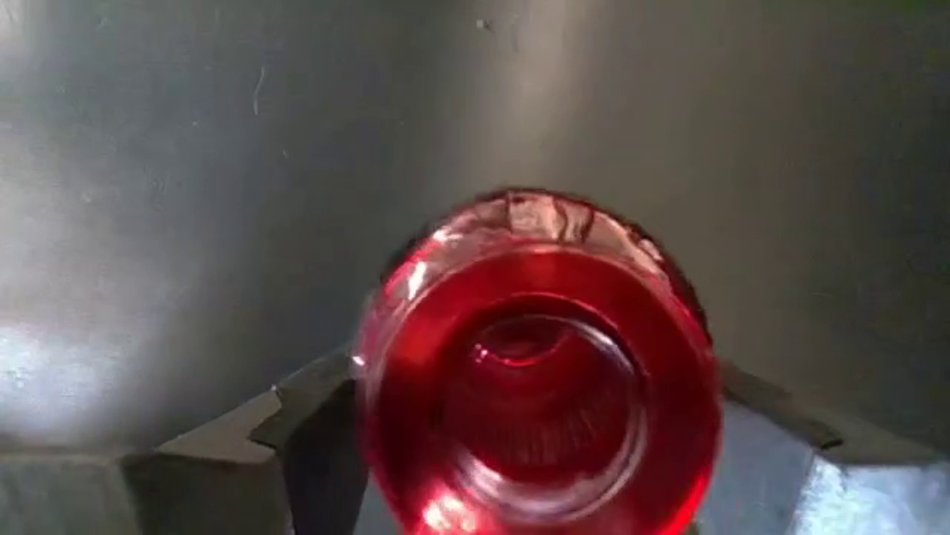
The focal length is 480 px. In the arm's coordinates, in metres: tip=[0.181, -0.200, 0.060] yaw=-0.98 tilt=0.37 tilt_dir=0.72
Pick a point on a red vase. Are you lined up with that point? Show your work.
Red vase: pixel (538, 370)
Going straight down, the gripper lands at: (522, 355)
Offset right in the image ≈ 0.001 m
Offset up in the image ≈ 0.002 m
Image right, in the arm's axes = (cos(yaw), sin(yaw)) = (cos(-0.98), sin(-0.98)) = (0.557, -0.830)
Image up, in the arm's axes = (-sin(yaw), cos(yaw)) = (0.830, 0.557)
Move = offset right × image right + offset up × image up = 0.001 × (0.557, -0.830) + 0.002 × (0.830, 0.557) = (0.002, 0.000) m
Target = tip + move = (0.181, -0.200) + (0.002, 0.000) = (0.183, -0.200) m
Distance to move = √(0.002² + 0.000²) = 0.002 m
Lined up (within 0.02 m)? 0.002 < 0.02, so yes
